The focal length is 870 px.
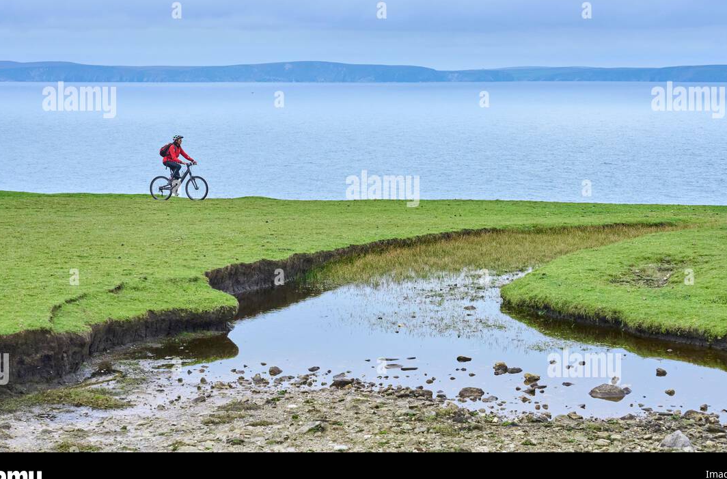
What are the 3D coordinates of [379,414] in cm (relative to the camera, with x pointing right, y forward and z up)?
(34, 1863, -372)

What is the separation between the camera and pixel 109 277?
27935mm

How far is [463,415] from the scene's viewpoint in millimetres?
18197

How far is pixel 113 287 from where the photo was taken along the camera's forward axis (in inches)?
1048

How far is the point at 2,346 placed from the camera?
20449 millimetres

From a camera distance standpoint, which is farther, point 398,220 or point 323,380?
point 398,220

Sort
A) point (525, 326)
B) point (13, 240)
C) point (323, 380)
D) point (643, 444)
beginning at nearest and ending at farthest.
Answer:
point (643, 444) < point (323, 380) < point (525, 326) < point (13, 240)

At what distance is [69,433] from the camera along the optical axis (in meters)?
17.4

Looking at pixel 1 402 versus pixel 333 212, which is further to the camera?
pixel 333 212

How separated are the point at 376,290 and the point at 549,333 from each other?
803 centimetres

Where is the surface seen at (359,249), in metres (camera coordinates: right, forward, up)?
(-0.19, 37.94, -0.41)

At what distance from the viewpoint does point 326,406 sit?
19.3 meters

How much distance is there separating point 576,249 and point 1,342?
25720 mm

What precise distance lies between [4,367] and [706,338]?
18258mm

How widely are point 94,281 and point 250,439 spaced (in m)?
12.2

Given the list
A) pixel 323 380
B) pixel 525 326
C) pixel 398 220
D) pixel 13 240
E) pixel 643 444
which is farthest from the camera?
pixel 398 220

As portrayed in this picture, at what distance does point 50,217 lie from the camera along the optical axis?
43903 mm

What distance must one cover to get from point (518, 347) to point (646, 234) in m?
18.5

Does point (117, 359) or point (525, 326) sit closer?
point (117, 359)

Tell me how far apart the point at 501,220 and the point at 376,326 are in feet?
67.0

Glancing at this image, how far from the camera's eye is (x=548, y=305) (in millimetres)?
28441

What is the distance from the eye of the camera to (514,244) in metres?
40.3

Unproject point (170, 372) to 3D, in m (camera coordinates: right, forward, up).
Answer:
(-4.87, 22.20, -3.34)
